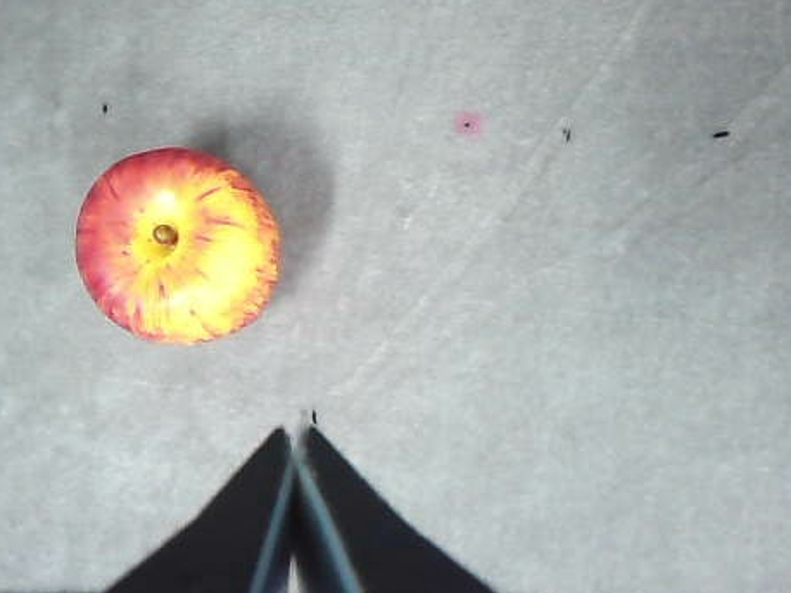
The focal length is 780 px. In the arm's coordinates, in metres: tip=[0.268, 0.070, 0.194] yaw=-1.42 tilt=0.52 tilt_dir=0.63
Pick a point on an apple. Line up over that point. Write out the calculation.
Apple: pixel (178, 246)
Going straight down, the gripper lands at: (415, 400)
Offset right in the image ~ -0.078 m
Offset up in the image ~ 0.056 m
Image right, in the arm's axes = (cos(yaw), sin(yaw)) = (cos(-1.42), sin(-1.42)) = (0.150, -0.989)
Image up, in the arm's axes = (-sin(yaw), cos(yaw)) = (0.989, 0.150)
Move = offset right * image right + offset up * image up = -0.078 * (0.150, -0.989) + 0.056 * (0.989, 0.150) = (0.044, 0.086) m
Target = tip + move = (0.268, 0.070) + (0.044, 0.086) = (0.312, 0.156) m
Distance to move = sqrt(0.044**2 + 0.086**2) = 0.097 m
Lined up to begin with (within 0.02 m)? 0.097 >= 0.02, so no
